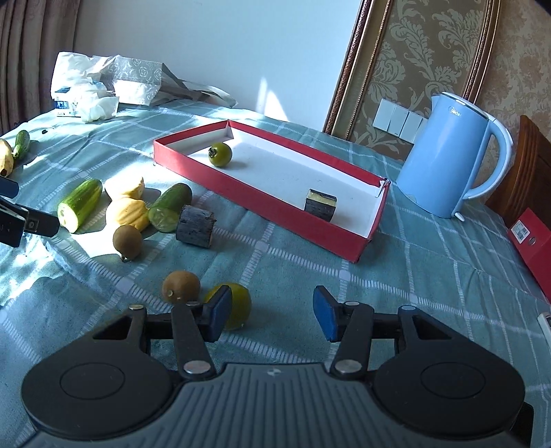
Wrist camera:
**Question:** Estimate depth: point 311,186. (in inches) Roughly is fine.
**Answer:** About 15 in.

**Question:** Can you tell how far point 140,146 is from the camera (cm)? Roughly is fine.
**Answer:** Approximately 38 cm.

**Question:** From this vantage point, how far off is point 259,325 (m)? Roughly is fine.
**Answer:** Estimated at 0.19 m.

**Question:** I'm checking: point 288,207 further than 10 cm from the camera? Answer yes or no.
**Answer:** yes

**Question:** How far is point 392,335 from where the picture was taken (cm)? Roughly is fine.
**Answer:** That's 8 cm.

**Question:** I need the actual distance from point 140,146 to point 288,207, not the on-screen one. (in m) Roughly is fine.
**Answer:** They're about 0.29 m apart.

